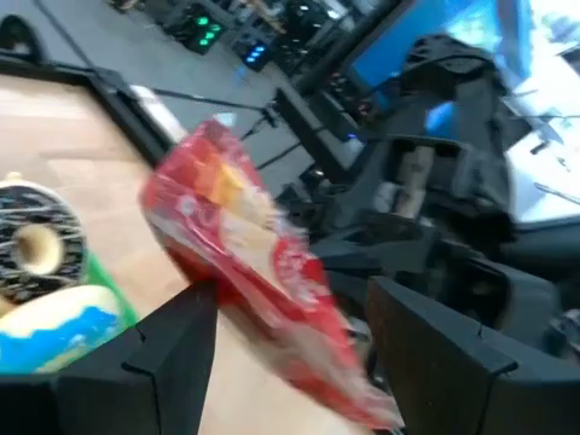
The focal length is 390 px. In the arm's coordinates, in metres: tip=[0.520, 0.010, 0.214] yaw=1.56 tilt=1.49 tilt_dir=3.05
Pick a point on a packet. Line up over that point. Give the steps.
Packet: at (228, 237)
Going straight down, the gripper lands at: (290, 290)
Gap right in the picture ~ -0.025 m
Gap up in the picture ~ -0.004 m
Picture right, in the arm's axes = (cos(yaw), sin(yaw)) = (cos(1.56), sin(1.56)) = (0.011, 1.000)
Picture up, in the arm's axes = (-sin(yaw), cos(yaw)) = (-1.000, 0.011)
Move = gap right * picture right + gap up * picture up = -0.025 * (0.011, 1.000) + (-0.004) * (-1.000, 0.011) = (0.004, -0.025) m
Goal = tip + move = (0.520, 0.010) + (0.004, -0.025) = (0.524, -0.015) m
Length of the move = sqrt(0.004**2 + (-0.025)**2) = 0.025 m
Lined up already (within 0.02 m)? 0.025 >= 0.02, so no
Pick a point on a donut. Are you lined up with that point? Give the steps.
Donut: at (13, 253)
Going straight down, the gripper lands at: (290, 290)
Gap right in the picture ~ -0.070 m
Gap up in the picture ~ 0.093 m
Picture right, in the arm's axes = (cos(yaw), sin(yaw)) = (cos(1.56), sin(1.56)) = (0.011, 1.000)
Picture up, in the arm's axes = (-sin(yaw), cos(yaw)) = (-1.000, 0.011)
Move = gap right * picture right + gap up * picture up = -0.070 * (0.011, 1.000) + 0.093 * (-1.000, 0.011) = (-0.094, -0.069) m
Goal = tip + move = (0.520, 0.010) + (-0.094, -0.069) = (0.426, -0.059) m
Length of the move = sqrt((-0.094)**2 + (-0.069)**2) = 0.117 m
Lined up (within 0.02 m)? 0.117 >= 0.02, so no
